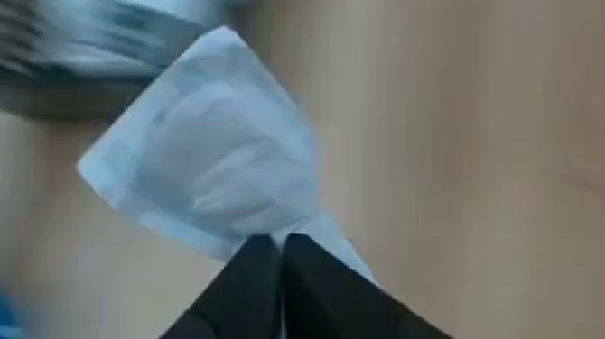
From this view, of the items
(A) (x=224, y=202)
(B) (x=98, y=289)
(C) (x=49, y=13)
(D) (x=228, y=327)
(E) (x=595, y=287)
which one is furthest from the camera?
(C) (x=49, y=13)

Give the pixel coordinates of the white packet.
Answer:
(282, 226)

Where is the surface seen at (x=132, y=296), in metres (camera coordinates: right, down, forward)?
(-0.052, 0.039, 0.176)

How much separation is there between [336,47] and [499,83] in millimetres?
52

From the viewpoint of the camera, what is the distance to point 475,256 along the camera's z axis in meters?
0.165

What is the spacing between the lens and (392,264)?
0.168 meters

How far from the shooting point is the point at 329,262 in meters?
0.094

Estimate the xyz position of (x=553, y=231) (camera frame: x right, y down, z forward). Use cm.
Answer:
(6.6, 1.6, 16.4)

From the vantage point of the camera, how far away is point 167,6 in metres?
0.202

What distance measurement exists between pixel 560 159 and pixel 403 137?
0.140 feet

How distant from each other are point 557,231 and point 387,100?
6.1 cm

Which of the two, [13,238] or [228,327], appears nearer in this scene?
[228,327]

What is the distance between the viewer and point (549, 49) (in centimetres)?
18.6

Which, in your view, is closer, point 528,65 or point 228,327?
point 228,327

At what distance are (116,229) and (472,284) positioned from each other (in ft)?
0.356

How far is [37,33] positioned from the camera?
0.214 meters

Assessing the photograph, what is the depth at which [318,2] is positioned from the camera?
0.208 meters

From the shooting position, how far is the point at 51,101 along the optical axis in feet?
0.663
